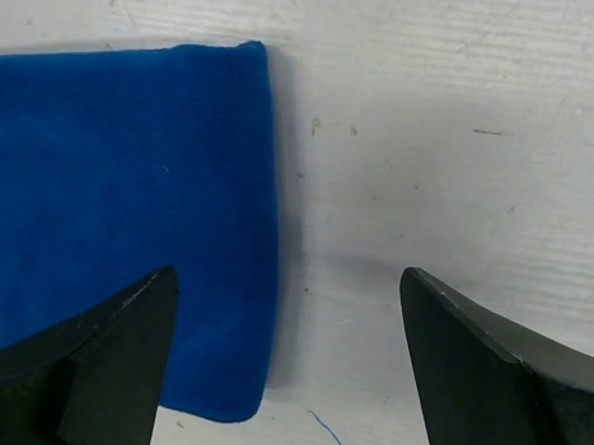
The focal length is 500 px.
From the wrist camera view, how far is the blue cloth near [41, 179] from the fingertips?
5.1 in
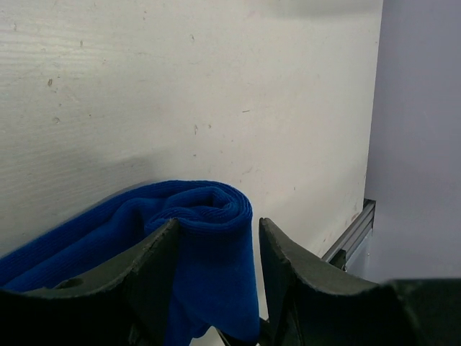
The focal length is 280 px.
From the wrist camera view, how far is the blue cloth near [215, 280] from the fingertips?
1.5 in
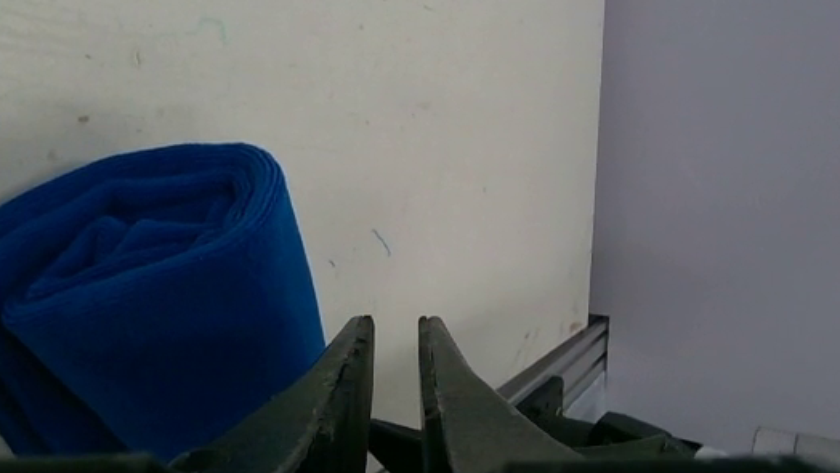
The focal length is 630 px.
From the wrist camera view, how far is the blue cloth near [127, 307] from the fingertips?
2.8 in
